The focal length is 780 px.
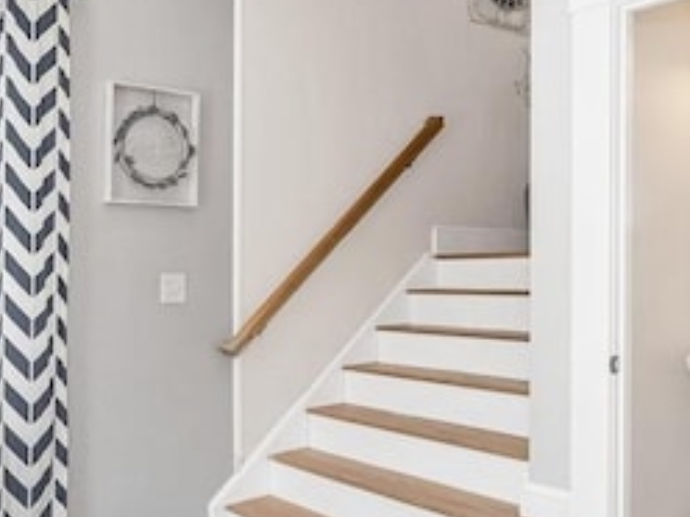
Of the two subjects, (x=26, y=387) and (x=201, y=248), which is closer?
(x=26, y=387)

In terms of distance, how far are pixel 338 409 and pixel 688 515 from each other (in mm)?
1363

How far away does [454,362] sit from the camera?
361cm

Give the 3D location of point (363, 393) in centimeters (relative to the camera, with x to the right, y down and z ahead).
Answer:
(5, 63, 369)

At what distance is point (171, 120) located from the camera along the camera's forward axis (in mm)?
3067

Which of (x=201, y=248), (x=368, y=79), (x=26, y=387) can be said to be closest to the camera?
(x=26, y=387)

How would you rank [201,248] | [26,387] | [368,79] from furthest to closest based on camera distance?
[368,79], [201,248], [26,387]

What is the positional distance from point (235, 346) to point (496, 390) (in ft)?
3.37

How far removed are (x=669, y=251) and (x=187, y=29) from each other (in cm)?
200

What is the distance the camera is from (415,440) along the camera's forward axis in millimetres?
3145

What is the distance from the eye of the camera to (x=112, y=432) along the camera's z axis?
9.45 ft

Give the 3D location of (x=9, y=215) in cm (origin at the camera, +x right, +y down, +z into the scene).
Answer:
(-116, -15, 250)

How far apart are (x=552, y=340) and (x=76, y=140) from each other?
5.84 feet

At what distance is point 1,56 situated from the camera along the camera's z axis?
2.48 m

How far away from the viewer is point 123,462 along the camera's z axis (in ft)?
9.56

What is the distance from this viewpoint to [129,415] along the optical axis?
2.94 meters

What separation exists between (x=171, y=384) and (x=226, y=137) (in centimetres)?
107

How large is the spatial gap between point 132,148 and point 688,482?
8.08 ft

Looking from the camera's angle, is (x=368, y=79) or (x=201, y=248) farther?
(x=368, y=79)

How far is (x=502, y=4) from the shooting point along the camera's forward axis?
4.78 meters

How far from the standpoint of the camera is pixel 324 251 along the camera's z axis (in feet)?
11.7

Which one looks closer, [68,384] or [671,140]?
[68,384]

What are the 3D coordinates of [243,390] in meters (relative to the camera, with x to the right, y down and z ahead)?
(-0.46, 0.58, 3.35)
